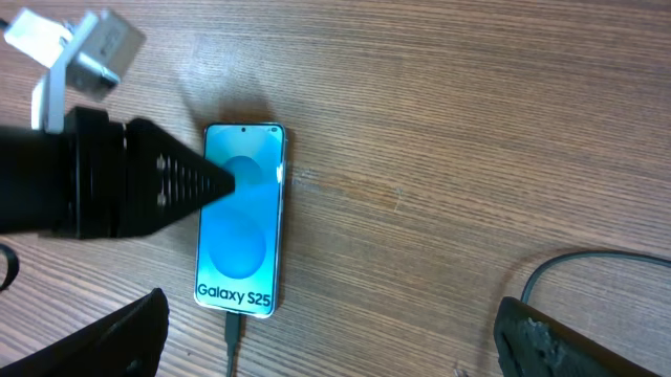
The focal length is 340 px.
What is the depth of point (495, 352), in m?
0.223
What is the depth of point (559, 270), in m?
0.215
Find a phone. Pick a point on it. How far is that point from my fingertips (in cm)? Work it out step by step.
Where the fingertips would meet: at (331, 312), depth ≈ 9.5 cm
Phone: at (241, 219), depth ≈ 25.8 cm
Forward = object depth − fingertip depth = 25.8 − 9.5 = 16.3 cm
Right of the fingertips ≈ -6.8 cm
Down from the fingertips ≈ -1.1 cm
Total distance = √(forward² + right² + down²) = √(16.3² + (-6.8)² + (-1.1)²) = 17.7 cm
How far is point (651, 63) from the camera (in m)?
0.205
